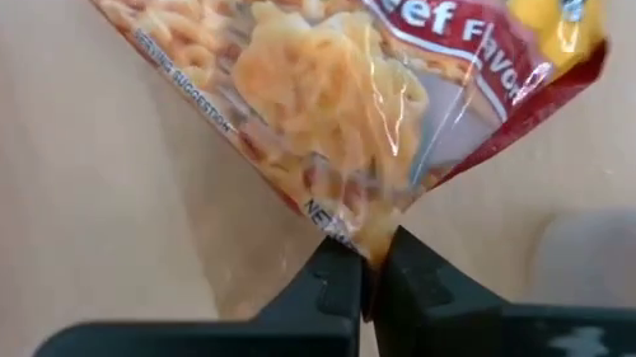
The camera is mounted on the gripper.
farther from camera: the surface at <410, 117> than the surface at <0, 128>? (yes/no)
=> no
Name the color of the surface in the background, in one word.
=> Beige
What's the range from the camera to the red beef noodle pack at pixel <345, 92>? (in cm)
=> 8.3
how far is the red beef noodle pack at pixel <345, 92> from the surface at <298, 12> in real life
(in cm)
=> 2.0
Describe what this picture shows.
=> A black gripper pinches the corner of a shiny beef flavor noodle packet above a pale surface, with a blurry whitish object at the right.
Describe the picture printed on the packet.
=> It shows a serving of curly, yellowish-orange noodles.
